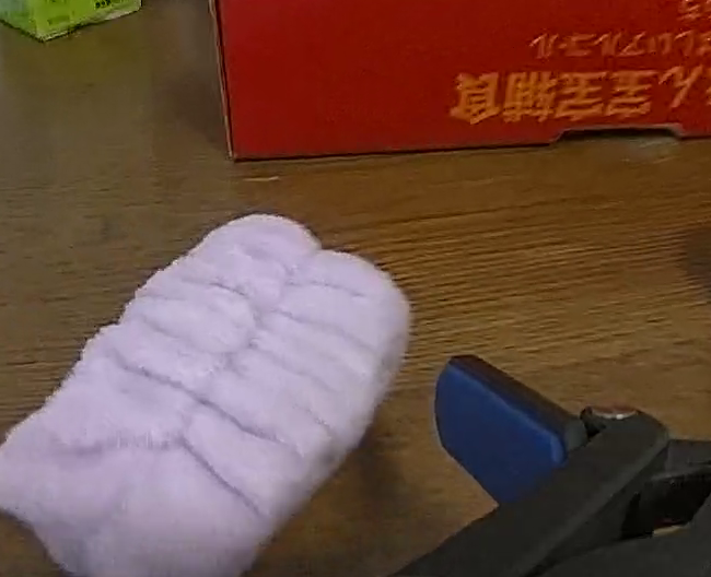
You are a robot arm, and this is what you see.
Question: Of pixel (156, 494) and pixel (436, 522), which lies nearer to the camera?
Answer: pixel (156, 494)

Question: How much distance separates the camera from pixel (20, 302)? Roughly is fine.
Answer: approx. 24 centimetres

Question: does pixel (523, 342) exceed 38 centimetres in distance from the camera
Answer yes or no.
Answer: no

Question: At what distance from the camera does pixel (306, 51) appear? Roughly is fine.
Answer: approx. 28 centimetres

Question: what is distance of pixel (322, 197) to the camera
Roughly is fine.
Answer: approx. 29 centimetres

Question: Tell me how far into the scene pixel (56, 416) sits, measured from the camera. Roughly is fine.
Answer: approx. 16 centimetres

